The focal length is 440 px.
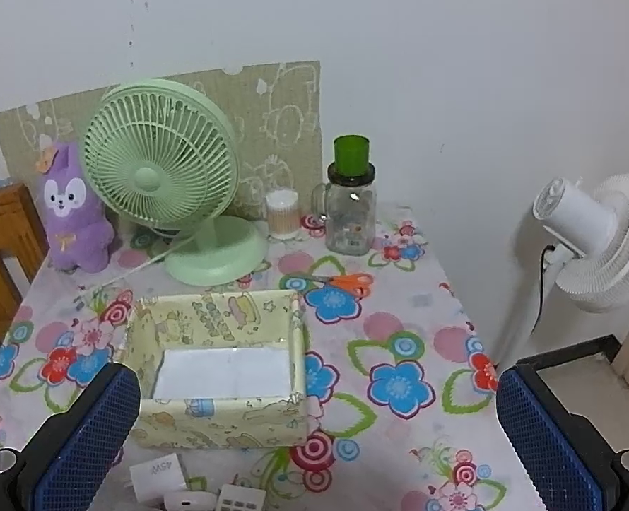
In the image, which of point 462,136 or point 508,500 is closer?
point 508,500

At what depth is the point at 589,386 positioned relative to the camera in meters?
1.25

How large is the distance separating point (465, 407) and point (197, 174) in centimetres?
42.4

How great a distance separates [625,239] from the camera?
657 millimetres

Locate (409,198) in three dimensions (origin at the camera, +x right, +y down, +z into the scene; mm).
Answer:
(187, -112, 837)

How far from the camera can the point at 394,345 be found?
0.56 metres

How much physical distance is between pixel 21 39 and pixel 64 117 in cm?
16.7

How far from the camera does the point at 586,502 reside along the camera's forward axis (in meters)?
0.06

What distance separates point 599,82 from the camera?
28.41 inches

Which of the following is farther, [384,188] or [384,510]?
[384,188]

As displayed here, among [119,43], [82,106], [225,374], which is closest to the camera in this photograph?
[225,374]

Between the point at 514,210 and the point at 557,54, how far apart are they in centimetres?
35.8

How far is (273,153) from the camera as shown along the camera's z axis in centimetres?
74.4

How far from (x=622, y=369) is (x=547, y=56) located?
116.4cm

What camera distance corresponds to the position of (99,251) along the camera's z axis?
692 mm

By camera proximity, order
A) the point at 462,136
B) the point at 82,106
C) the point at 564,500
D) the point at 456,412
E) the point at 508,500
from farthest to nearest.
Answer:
the point at 462,136 > the point at 82,106 > the point at 456,412 > the point at 508,500 > the point at 564,500

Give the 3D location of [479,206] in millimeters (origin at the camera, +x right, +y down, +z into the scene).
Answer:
(349, -103, 871)

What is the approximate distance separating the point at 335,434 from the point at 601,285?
22.66 inches

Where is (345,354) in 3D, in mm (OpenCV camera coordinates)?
(40, 127, 549)

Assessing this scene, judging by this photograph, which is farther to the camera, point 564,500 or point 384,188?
point 384,188

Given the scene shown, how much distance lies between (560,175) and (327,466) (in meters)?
0.79

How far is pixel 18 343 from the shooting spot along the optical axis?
0.56m

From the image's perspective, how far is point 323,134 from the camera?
73.7cm
